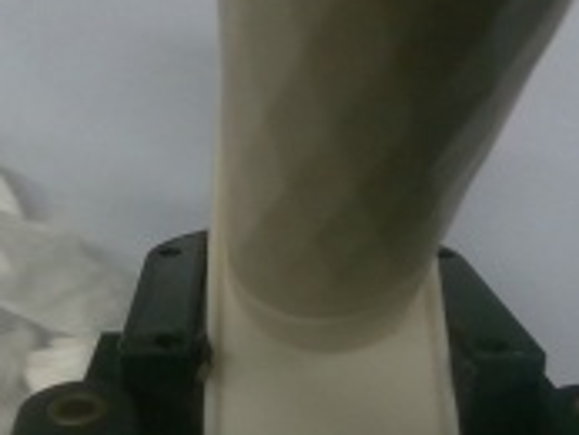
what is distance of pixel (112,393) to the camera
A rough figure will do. 7 cm
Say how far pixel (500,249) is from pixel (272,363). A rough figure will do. 13 cm
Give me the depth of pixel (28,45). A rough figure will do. 21 cm
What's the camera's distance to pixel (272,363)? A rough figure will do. 8 cm
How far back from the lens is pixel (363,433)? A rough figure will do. 8 cm
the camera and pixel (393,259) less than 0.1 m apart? Yes
